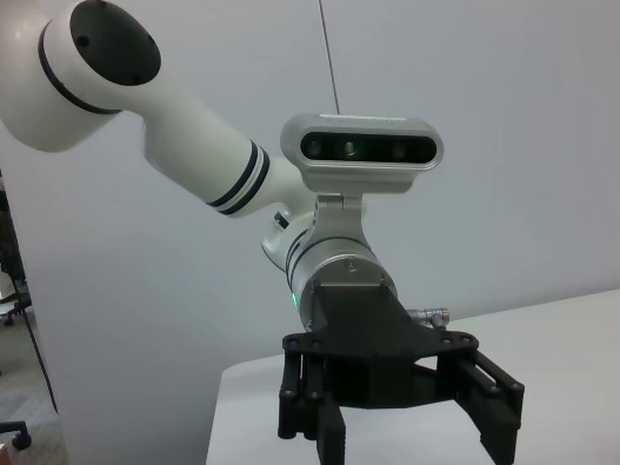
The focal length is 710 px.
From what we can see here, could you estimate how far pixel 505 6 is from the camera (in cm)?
85.1

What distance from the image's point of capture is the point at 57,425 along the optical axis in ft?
9.613

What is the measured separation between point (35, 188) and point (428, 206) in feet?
1.519

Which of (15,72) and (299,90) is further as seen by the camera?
(299,90)

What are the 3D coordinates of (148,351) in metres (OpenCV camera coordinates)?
(-0.192, 0.142, 0.866)

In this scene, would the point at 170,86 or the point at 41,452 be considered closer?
the point at 170,86

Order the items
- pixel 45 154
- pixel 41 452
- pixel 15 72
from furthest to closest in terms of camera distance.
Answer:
pixel 41 452
pixel 45 154
pixel 15 72

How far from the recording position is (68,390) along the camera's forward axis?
867 millimetres

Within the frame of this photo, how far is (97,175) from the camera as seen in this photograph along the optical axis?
840 millimetres

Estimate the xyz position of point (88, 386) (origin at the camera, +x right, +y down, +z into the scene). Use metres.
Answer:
(-0.262, 0.183, 0.868)

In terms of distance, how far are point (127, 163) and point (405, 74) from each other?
1.131 ft

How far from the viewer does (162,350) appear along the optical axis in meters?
0.867

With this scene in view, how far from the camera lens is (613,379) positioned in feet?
2.027

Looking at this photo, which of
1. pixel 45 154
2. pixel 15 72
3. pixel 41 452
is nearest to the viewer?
pixel 15 72

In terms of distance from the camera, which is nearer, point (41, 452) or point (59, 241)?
point (59, 241)

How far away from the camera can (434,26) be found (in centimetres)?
84.8

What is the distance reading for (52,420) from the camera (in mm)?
2987

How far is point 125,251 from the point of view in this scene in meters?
0.852

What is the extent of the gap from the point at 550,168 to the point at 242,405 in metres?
0.474

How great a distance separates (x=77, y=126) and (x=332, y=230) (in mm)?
188

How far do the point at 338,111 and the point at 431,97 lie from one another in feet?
0.376

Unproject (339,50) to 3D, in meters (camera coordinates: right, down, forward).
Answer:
(0.035, -0.217, 0.843)

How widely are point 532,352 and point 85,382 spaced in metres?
0.517
